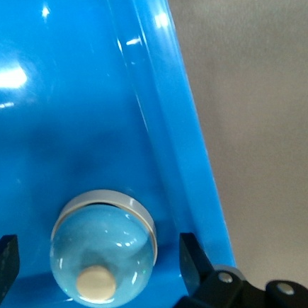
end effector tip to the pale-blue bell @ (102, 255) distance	1.2 inches
